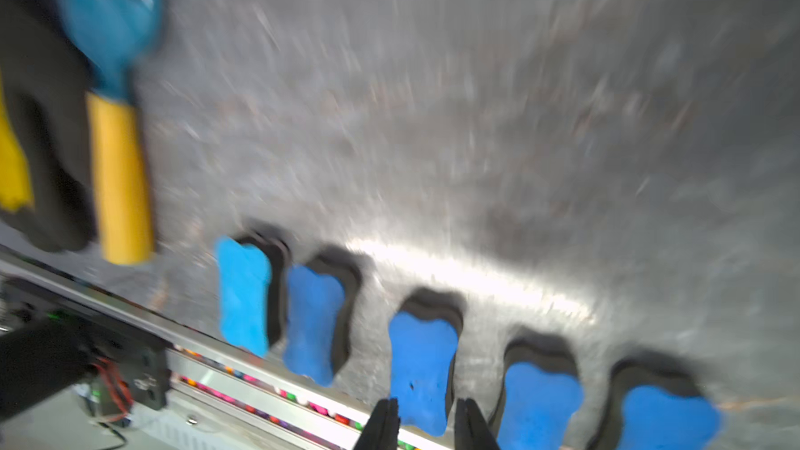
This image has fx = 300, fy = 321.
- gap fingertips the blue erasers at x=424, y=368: 6.9cm
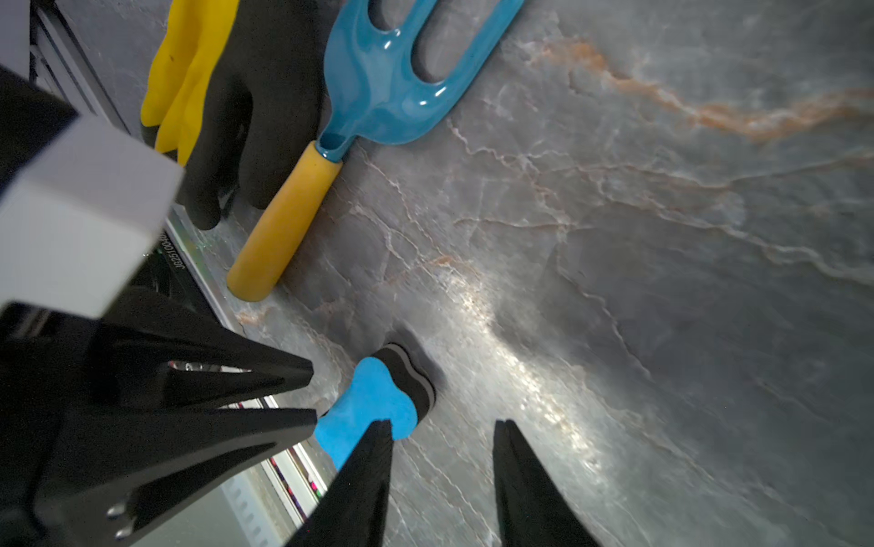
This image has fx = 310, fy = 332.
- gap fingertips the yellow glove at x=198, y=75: 20.3cm
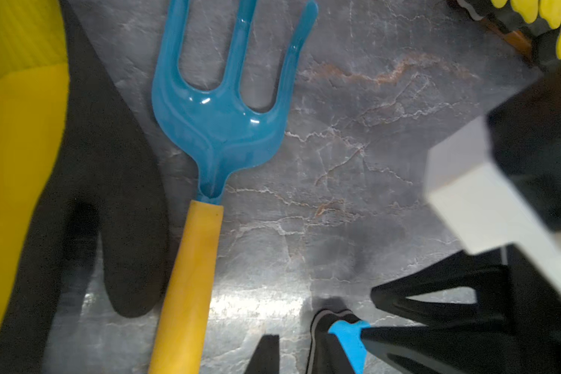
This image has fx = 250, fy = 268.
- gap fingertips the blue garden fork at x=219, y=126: 10.5cm
